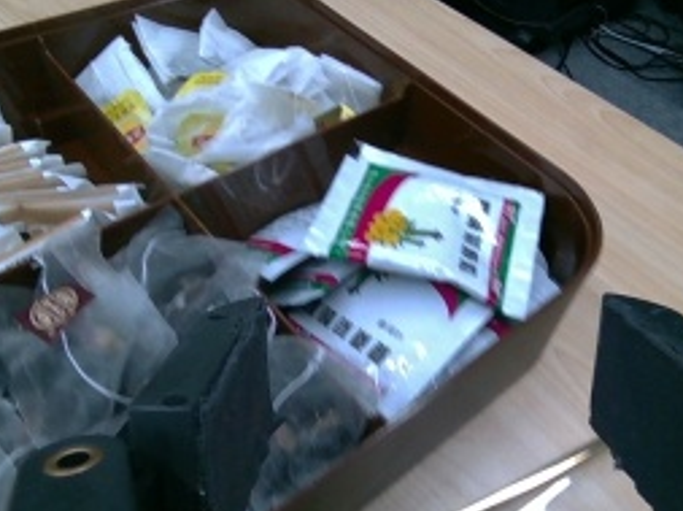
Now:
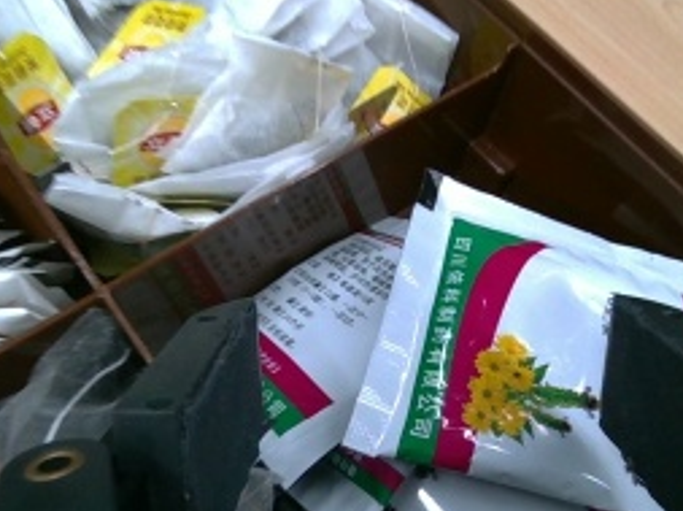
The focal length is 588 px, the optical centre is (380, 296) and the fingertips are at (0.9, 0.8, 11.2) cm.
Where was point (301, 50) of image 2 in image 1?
[284, 89]
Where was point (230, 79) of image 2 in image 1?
[244, 106]
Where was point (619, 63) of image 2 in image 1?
[509, 114]
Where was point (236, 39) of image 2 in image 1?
[248, 84]
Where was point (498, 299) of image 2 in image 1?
[389, 194]
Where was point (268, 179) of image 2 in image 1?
[264, 150]
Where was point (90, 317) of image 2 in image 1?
[168, 208]
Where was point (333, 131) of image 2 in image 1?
[301, 125]
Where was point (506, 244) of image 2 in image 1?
[398, 173]
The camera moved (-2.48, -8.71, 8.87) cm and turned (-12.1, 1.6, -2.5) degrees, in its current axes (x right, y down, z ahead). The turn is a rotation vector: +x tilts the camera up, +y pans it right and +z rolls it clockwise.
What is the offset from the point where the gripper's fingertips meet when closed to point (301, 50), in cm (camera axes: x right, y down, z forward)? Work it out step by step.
Match in image 1: (284, 89)
Lens distortion: small
With the camera's turn undone = (284, 89) rotated by (12.1, -1.6, 2.5) degrees = (269, -71)
Shift in y = -71 - 50 = -121 px
Pixels from centre = -71 - 296 = -367 px
Depth = (focal length * move down - pixels from centre * move ahead) / shift = (588 * (-8.71) - (-367) * 8.87) / (-121) = (-5121.48 - (-3255.29)) / (-121) = -1866.19 / (-121) = 15.4 cm
Right of the camera = (x - centre x) * depth / focal length = (301 - 380) * 15.4 / 588 = -2.1 cm
Down from the camera = (y - centre y) * depth / focal length = (50 - 296) * 15.4 / 588 = -6.4 cm
From the fingertips = (right, down, depth) - fingertips = (-2.1, -6.4, 15.4) - (0.9, 0.8, 11.2) = (-3.0, -7.2, 4.2) cm
Is that point where the fingertips would close? no
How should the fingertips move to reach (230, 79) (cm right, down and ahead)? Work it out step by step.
Match in image 1: (244, 106)
Lens distortion: small
With the camera's turn undone = (244, 106) rotated by (12.1, -1.6, 2.5) degrees = (224, -53)
Shift in y = -53 - 79 = -132 px
Pixels from centre = -53 - 296 = -349 px
Depth = (focal length * move down - pixels from centre * move ahead) / shift = (588 * (-8.71) - (-349) * 8.87) / (-132) = (-5121.48 - (-3095.63)) / (-132) = -2025.85 / (-132) = 15.3 cm
Right of the camera = (x - centre x) * depth / focal length = (230 - 380) * 15.3 / 588 = -3.9 cm
Down from the camera = (y - centre y) * depth / focal length = (79 - 296) * 15.3 / 588 = -5.6 cm
From the fingertips = (right, down, depth) - fingertips = (-3.9, -5.6, 15.3) - (0.9, 0.8, 11.2) = (-4.8, -6.4, 4.1) cm
Is that point where the fingertips would close? no
